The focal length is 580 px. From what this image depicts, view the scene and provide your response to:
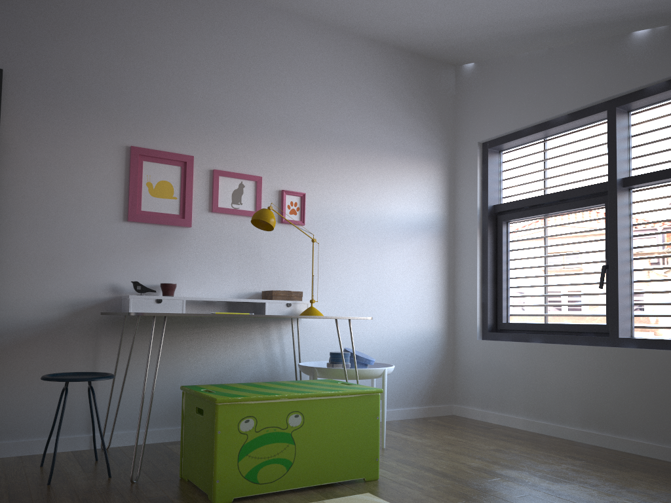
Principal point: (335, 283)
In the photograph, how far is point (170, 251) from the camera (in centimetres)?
348

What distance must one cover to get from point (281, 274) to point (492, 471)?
180cm

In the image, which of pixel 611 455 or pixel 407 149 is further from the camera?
pixel 407 149

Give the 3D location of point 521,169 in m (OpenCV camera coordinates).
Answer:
(1.39, -0.85, 4.34)

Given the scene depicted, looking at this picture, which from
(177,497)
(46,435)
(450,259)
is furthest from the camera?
(450,259)

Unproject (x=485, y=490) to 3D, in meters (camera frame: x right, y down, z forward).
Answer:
(0.66, 0.91, 2.55)

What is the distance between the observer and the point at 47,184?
10.3ft

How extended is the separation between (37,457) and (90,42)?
229 cm

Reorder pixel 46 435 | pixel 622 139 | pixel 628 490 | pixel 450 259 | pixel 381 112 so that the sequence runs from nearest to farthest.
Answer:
1. pixel 628 490
2. pixel 46 435
3. pixel 622 139
4. pixel 381 112
5. pixel 450 259

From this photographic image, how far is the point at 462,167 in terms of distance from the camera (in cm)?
463

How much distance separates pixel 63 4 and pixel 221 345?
2132mm

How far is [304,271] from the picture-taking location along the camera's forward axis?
3.95 m

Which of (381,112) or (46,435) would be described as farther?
(381,112)

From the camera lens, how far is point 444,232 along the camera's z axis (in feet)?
15.2

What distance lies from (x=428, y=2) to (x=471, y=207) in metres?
1.62

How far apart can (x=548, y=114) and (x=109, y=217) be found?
2.91m

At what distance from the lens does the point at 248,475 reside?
7.68 feet

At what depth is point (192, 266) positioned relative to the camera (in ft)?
11.6

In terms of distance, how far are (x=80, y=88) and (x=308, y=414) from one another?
225 cm

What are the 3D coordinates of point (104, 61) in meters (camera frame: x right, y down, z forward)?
(-1.32, -1.27, 3.33)

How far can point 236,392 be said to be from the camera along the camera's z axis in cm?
247

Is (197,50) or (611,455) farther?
(197,50)

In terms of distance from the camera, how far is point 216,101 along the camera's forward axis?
12.0 feet
